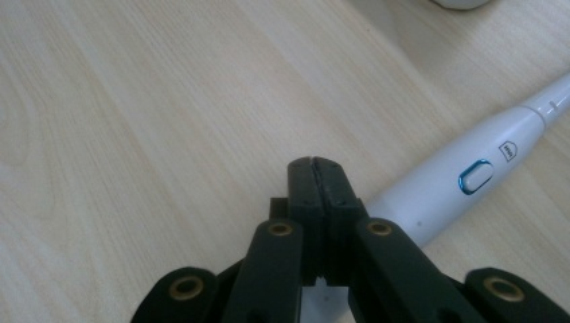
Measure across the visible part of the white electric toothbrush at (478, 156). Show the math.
Physical span: about 2.2 cm
Edge pixels: (463, 135), (497, 183)
Span in pixels = sqrt((497 - 463)^2 + (183 - 135)^2) = 59 px
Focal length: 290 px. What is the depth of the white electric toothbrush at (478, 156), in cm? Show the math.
Depth = focal length * physical span / span in pixels = 290 * 2.2 / 59 = 10.8 cm
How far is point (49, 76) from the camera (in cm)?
14.3
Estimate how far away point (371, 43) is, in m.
0.15
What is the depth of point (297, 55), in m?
0.15
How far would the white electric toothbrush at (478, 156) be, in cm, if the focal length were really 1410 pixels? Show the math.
Depth = focal length * physical span / span in pixels = 1410 * 2.2 / 59 = 52.6 cm
